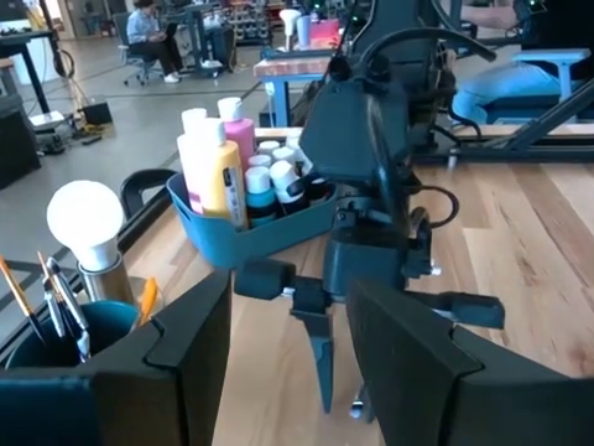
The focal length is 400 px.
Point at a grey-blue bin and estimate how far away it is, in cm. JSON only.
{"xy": [224, 245], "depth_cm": 43.4}
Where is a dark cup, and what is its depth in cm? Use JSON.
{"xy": [111, 315], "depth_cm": 26.9}
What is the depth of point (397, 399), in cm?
7.7
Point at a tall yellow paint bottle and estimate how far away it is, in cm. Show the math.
Position in the image: (222, 192)
Opposite edges: (216, 118), (224, 217)
Span in the image = √((224 - 216)² + (217 - 118)²) = 99 px
Real span ≈ 10.2 cm
Depth = focal length × real span / span in the image = 400 × 10.2 / 99 = 41.2 cm
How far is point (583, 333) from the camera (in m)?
0.33
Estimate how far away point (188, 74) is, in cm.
547.2
